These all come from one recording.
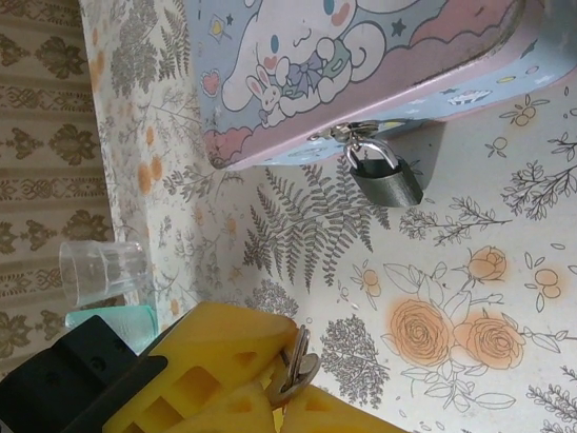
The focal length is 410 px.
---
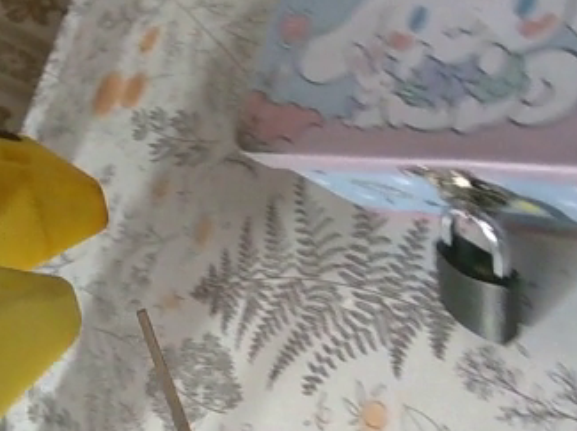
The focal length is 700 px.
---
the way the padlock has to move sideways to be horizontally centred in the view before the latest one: left.
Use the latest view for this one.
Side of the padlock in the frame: right.
